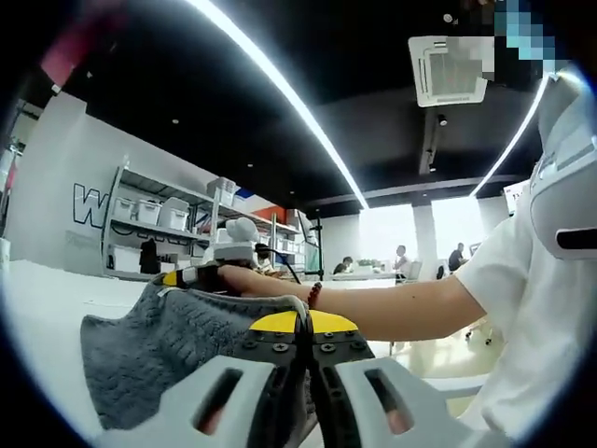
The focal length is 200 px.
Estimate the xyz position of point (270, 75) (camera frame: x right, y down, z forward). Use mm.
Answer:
(-287, -1387, 1457)

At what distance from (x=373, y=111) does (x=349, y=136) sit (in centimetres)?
70.9

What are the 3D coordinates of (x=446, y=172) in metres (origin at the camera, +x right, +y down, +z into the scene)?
(3.624, -1.266, 3.835)

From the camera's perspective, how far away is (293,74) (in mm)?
1884

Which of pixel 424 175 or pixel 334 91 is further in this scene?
pixel 424 175

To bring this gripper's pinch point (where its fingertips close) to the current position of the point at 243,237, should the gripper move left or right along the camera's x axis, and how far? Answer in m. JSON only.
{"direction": "left", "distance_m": 0.089}

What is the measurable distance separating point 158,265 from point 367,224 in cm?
527.4

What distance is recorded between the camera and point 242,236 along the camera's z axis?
30.3 centimetres

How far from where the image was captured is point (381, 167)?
157.26 inches

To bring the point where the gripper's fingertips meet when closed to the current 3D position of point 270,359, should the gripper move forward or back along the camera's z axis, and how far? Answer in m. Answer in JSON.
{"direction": "back", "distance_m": 0.062}

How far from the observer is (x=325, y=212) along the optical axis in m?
6.048

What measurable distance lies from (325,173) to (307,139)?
47.80 inches

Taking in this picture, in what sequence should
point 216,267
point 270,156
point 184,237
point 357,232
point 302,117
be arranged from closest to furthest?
point 216,267 → point 302,117 → point 184,237 → point 270,156 → point 357,232

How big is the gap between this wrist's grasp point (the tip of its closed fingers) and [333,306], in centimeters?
10.7

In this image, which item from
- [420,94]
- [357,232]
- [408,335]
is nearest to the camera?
[408,335]

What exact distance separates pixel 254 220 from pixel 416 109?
3.457 meters

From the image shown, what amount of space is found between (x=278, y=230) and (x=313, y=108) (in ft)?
9.177

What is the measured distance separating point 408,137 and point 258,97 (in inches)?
101.79

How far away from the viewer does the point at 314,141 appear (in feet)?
10.213

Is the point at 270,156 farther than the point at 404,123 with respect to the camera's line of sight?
Yes

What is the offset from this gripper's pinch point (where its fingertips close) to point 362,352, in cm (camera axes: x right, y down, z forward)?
(2.7, 0.2, -6.0)

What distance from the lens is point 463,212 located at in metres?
4.394

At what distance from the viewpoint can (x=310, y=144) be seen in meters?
3.177

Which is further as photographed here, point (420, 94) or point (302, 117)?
point (302, 117)

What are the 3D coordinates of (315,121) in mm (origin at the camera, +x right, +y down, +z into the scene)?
(174, -1236, 2188)

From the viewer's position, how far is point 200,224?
9.933 ft

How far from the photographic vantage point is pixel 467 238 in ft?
13.612
